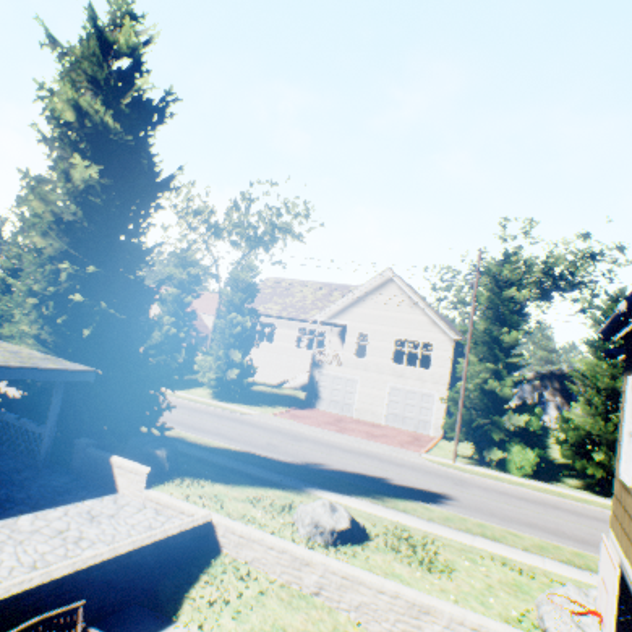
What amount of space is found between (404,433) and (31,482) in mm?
27345

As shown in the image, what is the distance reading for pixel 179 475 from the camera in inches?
649

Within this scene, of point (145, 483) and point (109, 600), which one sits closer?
point (109, 600)

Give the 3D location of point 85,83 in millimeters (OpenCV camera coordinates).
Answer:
(-7427, -7479, 15372)

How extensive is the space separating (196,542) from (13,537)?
13.1 ft

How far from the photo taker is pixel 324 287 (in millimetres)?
51794

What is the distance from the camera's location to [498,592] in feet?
43.8

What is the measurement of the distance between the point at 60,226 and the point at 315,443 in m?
17.7

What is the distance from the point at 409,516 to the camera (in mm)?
17294

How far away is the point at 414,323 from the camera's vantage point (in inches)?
1529

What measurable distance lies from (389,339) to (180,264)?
56.5 feet

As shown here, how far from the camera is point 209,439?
894 inches

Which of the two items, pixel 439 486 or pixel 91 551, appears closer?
pixel 91 551

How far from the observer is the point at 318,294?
50839mm

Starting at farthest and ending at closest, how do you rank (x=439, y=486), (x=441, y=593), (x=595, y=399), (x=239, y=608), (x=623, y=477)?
(x=595, y=399) > (x=439, y=486) > (x=441, y=593) > (x=239, y=608) > (x=623, y=477)

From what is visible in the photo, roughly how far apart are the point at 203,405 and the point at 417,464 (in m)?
13.7

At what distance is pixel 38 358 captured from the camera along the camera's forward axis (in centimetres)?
1361

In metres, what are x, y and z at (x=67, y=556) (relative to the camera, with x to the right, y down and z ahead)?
(-4.72, 4.53, 9.58)

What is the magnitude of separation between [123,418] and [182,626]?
8092 millimetres

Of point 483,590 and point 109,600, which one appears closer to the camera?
point 109,600

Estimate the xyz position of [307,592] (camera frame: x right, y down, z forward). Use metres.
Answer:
(-0.27, 5.86, 11.57)

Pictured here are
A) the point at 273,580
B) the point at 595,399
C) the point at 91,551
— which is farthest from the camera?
the point at 595,399

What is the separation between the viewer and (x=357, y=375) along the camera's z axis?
1570 inches
